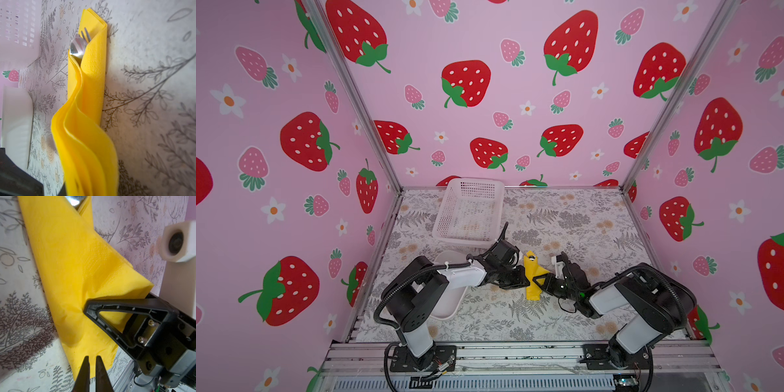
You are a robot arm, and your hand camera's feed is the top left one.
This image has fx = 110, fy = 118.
Wrist image vertical direction from the tool axis for the spoon at (78, 46):
up
jaw tips to the spoon at (78, 46) forward along the approach axis (meters):
0.043
the spoon at (78, 46) sideways correction (meters; positive means right):
-0.006
